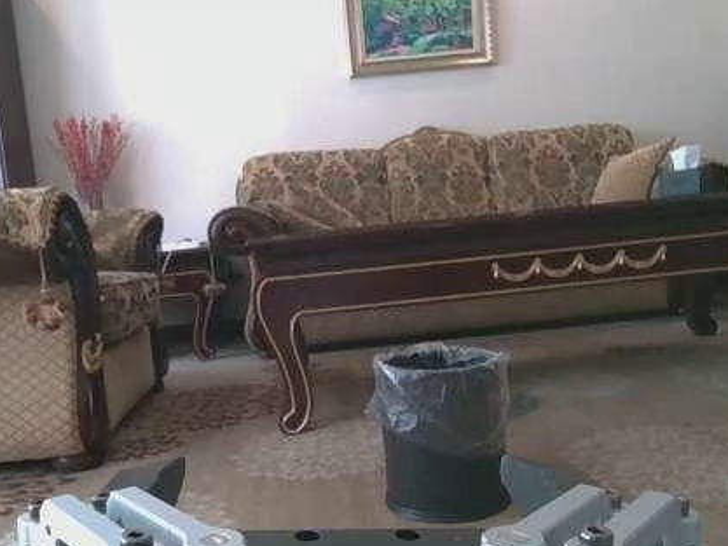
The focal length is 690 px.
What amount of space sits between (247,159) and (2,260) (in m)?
2.48

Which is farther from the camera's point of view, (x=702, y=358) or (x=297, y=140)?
(x=297, y=140)

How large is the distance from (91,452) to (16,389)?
0.23 m

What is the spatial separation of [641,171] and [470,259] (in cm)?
185.5

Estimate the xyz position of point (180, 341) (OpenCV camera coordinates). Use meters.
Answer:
(-0.960, 0.358, 3.528)

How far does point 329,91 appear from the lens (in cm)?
381.5

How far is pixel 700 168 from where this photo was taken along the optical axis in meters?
2.12

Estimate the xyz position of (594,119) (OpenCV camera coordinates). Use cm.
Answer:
(126.4, -84.2, 396.6)

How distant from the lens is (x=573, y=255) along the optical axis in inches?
70.92

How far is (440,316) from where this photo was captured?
9.502ft

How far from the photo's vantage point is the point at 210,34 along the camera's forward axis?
3737 millimetres

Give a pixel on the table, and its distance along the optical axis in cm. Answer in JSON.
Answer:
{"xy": [566, 255], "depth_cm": 179.9}

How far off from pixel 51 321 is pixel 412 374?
0.76 m

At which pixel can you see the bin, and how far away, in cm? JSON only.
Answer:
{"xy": [442, 428], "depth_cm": 112.9}

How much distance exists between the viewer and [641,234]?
5.957ft

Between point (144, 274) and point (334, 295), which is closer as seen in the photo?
point (334, 295)

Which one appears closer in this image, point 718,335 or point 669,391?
point 669,391

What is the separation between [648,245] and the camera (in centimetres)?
182.2

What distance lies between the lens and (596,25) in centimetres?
394.8
